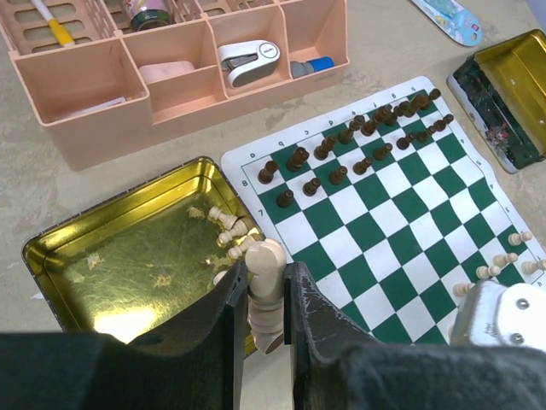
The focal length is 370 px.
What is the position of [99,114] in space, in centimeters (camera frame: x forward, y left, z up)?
(30.1, 13.9, 7.3)

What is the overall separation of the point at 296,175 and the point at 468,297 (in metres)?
0.250

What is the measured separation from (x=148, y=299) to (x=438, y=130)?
1.357 ft

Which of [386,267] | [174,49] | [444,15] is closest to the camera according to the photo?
[174,49]

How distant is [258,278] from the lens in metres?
0.130

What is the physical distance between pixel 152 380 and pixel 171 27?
36.0 centimetres

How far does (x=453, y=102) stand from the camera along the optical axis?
0.514 metres

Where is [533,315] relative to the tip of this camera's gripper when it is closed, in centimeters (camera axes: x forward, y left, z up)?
(2.5, -12.9, -2.8)

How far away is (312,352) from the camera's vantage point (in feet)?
0.108

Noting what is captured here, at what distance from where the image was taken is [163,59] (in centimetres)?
36.3

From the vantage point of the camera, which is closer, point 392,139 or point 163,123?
point 163,123

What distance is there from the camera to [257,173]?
1.326 ft

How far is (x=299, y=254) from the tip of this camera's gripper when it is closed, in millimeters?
242

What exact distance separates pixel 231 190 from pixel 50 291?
0.541ft

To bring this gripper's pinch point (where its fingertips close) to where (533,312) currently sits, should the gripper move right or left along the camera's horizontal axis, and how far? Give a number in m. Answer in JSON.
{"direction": "right", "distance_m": 0.130}

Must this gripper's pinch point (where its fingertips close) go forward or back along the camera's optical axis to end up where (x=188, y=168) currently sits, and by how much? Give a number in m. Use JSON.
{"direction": "forward", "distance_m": 0.191}

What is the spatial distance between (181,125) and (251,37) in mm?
124

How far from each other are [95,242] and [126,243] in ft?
0.088

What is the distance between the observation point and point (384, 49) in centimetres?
51.3

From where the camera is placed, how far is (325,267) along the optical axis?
0.389 meters

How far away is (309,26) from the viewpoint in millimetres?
433

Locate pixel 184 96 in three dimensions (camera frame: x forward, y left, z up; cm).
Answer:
(38.0, 9.0, 11.1)

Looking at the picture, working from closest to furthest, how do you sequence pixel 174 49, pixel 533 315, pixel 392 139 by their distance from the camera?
pixel 533 315
pixel 174 49
pixel 392 139

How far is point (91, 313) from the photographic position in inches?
12.71

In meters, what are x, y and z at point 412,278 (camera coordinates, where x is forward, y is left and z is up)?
(0.409, -0.160, -0.084)

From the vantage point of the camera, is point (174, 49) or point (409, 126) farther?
point (409, 126)

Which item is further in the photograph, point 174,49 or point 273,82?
point 273,82
